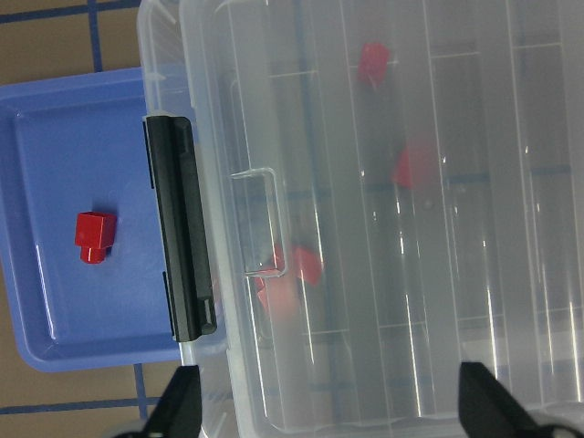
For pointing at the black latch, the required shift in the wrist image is up.
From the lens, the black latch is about 32.5 centimetres away.
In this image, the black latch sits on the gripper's left.
